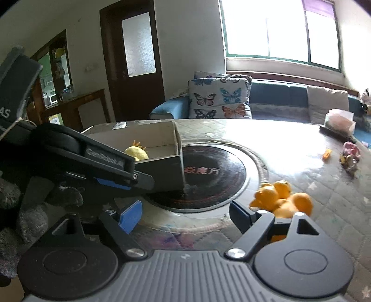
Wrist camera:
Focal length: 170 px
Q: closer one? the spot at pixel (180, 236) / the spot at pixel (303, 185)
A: The spot at pixel (180, 236)
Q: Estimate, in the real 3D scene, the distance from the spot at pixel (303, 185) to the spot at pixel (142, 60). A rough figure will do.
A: 258 centimeters
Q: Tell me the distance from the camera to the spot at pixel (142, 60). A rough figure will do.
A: 217 centimeters
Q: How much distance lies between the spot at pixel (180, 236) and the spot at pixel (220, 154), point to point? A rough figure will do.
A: 24 centimeters
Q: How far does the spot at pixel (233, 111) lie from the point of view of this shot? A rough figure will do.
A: 153 centimeters
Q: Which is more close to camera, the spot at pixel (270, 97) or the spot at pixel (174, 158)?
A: The spot at pixel (174, 158)
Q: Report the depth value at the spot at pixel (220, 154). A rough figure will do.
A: 42 centimeters
